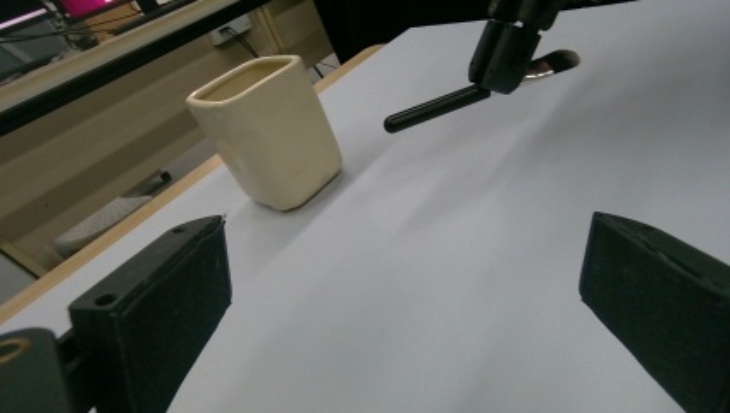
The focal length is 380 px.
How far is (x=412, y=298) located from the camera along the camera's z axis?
0.22 metres

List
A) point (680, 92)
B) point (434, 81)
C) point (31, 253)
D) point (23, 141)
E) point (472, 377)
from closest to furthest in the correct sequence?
point (472, 377) < point (680, 92) < point (434, 81) < point (23, 141) < point (31, 253)

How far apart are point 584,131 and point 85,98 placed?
4.517 ft

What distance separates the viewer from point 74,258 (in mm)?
432

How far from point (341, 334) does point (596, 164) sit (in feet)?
0.66

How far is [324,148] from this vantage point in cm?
31.9

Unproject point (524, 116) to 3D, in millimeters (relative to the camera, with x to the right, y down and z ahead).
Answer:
(137, -78, 323)

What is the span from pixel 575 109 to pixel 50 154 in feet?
4.59

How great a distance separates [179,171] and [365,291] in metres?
2.14

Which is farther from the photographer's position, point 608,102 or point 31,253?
point 31,253

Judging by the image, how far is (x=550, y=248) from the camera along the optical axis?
0.21 metres

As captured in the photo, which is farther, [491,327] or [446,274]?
[446,274]

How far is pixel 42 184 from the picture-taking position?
3.705 feet

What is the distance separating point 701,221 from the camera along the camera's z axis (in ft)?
0.63

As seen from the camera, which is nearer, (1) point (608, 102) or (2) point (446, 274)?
(2) point (446, 274)

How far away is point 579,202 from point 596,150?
5.6 cm

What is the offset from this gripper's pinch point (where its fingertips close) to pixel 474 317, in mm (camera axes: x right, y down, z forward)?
(47, 50, 80)

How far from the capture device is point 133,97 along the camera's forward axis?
4.064ft

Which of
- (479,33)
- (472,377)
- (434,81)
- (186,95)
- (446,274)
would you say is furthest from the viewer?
(186,95)

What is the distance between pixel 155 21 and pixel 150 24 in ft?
0.11

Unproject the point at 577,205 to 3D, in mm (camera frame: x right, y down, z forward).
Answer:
(130, -1, 227)

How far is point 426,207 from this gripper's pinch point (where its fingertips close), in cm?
16.4

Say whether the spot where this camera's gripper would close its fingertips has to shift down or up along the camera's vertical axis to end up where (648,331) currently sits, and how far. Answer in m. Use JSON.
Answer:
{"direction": "down", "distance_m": 0.017}

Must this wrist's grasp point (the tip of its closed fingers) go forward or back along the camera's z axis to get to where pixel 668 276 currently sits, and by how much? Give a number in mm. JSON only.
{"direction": "back", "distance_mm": 46}

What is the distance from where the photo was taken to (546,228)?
0.730 ft

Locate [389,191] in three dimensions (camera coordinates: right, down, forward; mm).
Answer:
(19, -12, 302)

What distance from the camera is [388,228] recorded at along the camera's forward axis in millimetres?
269
